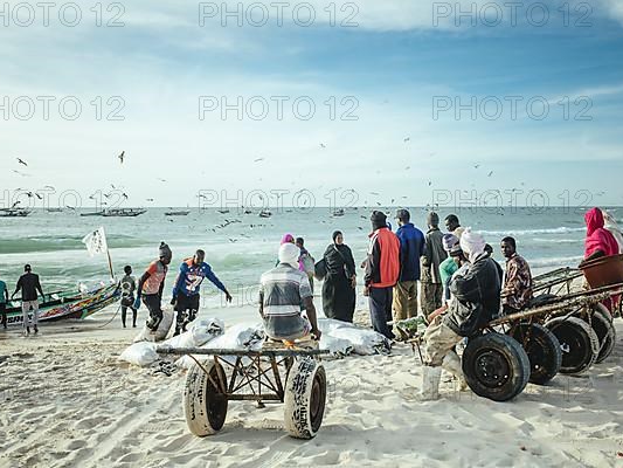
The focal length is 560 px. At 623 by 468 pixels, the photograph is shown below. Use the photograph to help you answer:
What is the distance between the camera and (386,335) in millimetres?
8527

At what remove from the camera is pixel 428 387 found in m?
5.73

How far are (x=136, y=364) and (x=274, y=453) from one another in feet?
13.5

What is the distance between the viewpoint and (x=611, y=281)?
21.9 ft

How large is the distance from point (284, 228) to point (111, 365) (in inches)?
2234

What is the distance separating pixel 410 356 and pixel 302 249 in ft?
11.0

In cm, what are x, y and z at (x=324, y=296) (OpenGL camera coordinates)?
(22, -105, -941)

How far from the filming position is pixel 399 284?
883cm

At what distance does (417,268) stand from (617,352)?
9.87 ft

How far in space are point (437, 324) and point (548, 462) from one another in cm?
178

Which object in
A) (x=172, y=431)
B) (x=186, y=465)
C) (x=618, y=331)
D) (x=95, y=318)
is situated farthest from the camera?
(x=95, y=318)

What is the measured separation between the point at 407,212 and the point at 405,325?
245 cm

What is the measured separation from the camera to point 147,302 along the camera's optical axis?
9133 millimetres

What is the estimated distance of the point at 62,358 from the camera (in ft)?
29.6

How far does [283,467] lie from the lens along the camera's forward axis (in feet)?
14.1

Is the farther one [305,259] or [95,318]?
[95,318]

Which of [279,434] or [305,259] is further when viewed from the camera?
[305,259]

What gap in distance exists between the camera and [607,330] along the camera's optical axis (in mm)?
6629

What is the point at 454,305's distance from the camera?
18.5ft

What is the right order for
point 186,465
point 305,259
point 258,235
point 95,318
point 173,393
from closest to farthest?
1. point 186,465
2. point 173,393
3. point 305,259
4. point 95,318
5. point 258,235

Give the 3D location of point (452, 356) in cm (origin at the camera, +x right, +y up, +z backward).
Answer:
(147, -127, -583)

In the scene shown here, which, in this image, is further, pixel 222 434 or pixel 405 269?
pixel 405 269

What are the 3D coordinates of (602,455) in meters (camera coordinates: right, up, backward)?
(2.26, -1.72, -4.33)
